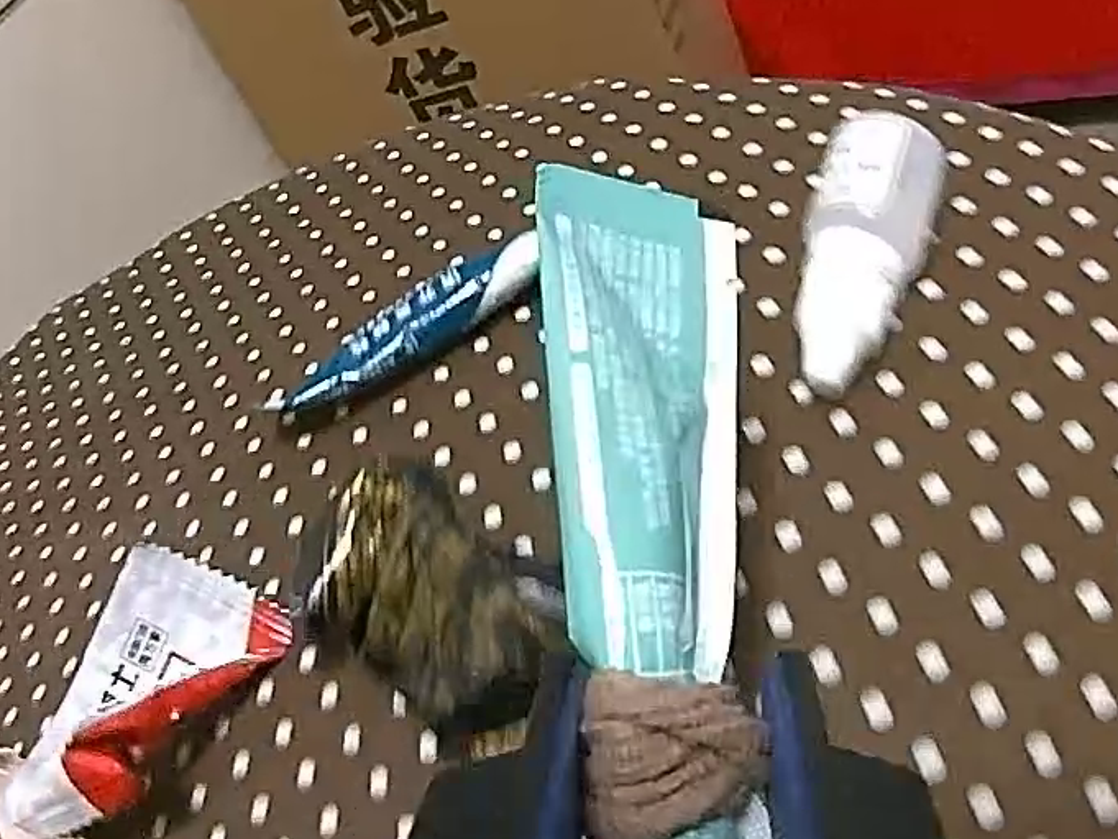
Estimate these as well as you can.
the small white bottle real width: 0.02 meters
